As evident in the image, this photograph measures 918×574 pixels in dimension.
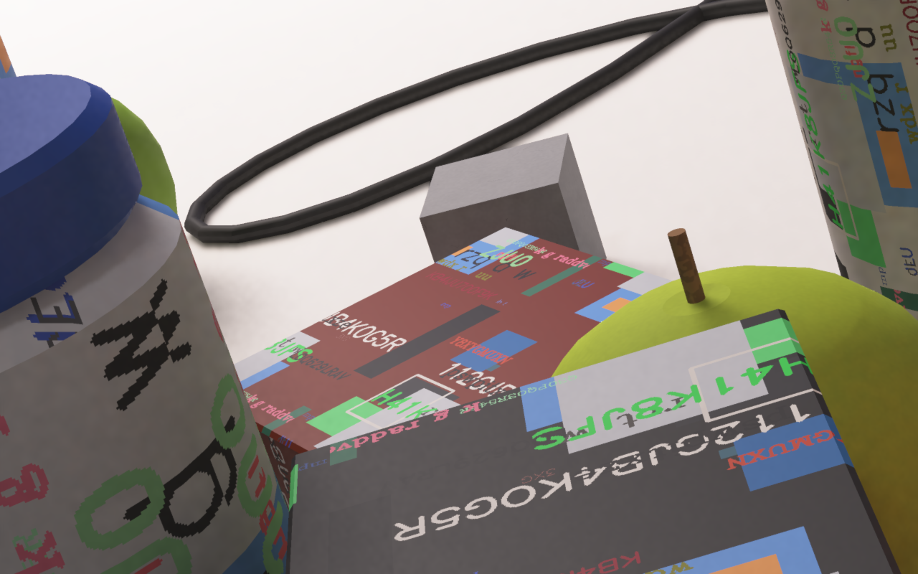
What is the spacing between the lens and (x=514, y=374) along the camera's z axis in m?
0.42

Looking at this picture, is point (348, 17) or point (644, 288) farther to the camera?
point (348, 17)

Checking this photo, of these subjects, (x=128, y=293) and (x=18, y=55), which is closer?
(x=128, y=293)

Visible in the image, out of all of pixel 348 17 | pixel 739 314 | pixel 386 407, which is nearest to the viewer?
pixel 739 314

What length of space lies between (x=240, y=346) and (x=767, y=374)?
28.3 cm

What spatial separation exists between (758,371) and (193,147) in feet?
1.45

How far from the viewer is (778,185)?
0.55m

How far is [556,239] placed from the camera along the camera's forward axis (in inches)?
19.95

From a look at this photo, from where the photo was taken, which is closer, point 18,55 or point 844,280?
point 844,280

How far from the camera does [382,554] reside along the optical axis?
0.902 feet

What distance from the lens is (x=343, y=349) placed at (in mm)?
458

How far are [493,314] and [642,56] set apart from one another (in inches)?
8.55

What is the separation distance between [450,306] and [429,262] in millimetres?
108

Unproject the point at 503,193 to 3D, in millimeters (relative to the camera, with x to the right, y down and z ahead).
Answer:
(9, -19, 506)

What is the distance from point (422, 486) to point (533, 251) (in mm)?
190

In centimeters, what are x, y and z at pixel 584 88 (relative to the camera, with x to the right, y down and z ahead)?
(3.2, -5.0, 64.2)

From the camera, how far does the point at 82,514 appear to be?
0.982 feet

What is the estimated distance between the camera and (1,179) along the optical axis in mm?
293

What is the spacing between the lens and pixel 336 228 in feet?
2.00

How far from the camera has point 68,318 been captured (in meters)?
0.30

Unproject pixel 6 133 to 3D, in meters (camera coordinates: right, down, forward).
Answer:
(-0.055, -0.019, 0.309)

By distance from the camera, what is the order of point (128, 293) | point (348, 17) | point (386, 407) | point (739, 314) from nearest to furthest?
1. point (128, 293)
2. point (739, 314)
3. point (386, 407)
4. point (348, 17)

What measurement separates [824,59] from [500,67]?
0.29 metres
